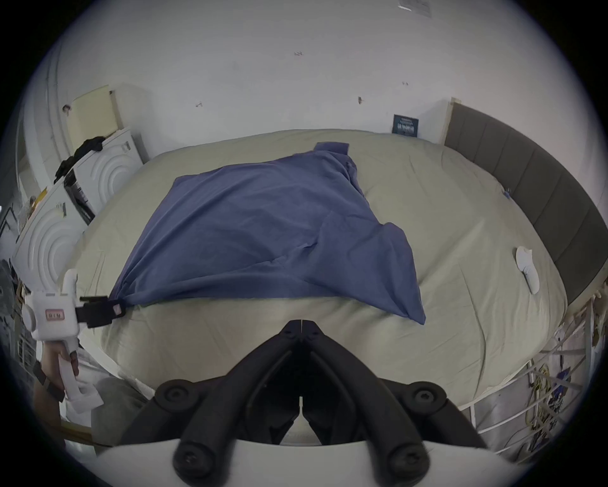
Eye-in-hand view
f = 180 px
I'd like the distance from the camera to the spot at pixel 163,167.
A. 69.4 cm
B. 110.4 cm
A.
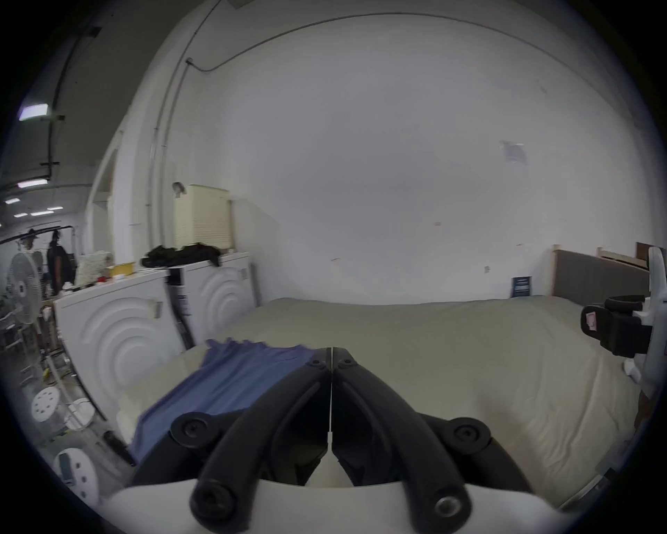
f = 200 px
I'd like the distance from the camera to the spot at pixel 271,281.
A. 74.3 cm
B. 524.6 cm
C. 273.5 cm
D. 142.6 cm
D.
